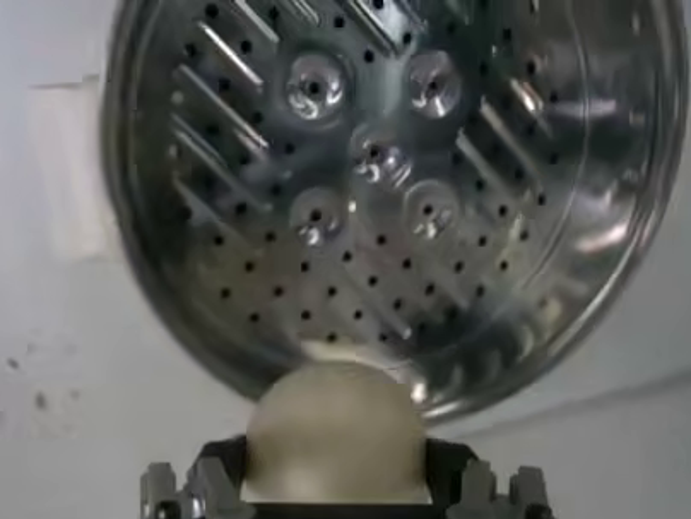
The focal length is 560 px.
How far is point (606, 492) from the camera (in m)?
0.500
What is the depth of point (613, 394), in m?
0.616
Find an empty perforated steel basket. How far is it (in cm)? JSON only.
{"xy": [394, 170], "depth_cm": 33.9}
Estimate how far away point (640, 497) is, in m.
0.487
